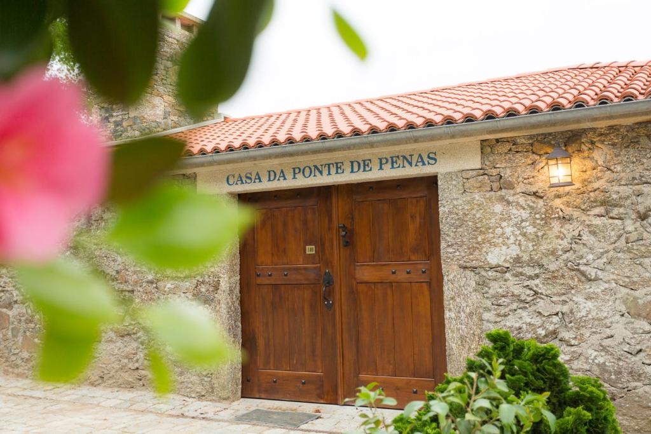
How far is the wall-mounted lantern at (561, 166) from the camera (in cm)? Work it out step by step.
Edge pixels: (558, 145), (561, 186)
Real span ≈ 33.6 cm
Apparent span = sqrt((561 - 558)^2 + (186 - 145)^2) = 41 px
Focal length ≈ 610 px
Depth = focal length * real span / apparent span = 610 * 33.6 / 41 = 499.9 cm
